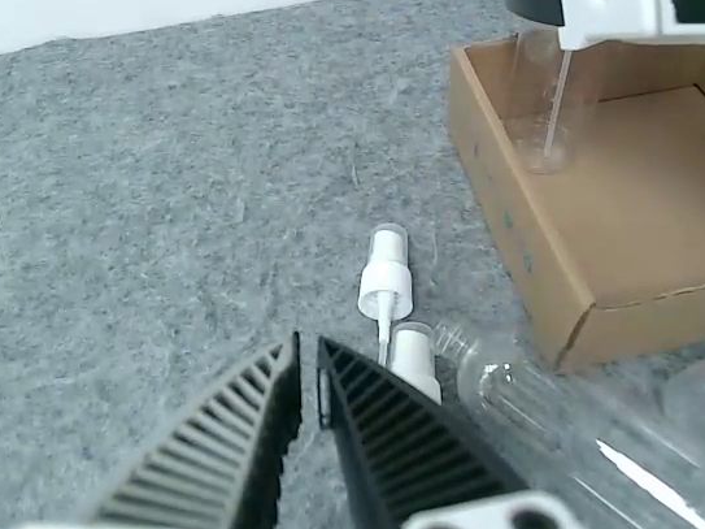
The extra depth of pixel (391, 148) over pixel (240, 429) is 17.8 cm.
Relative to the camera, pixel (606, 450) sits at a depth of 19.8 cm.
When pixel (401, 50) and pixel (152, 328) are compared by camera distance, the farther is pixel (401, 50).
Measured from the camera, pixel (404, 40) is 32.3 cm away.
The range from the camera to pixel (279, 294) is 23.9 cm.
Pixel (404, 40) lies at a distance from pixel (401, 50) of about 0.8 cm.
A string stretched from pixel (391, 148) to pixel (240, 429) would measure 19.9 cm.
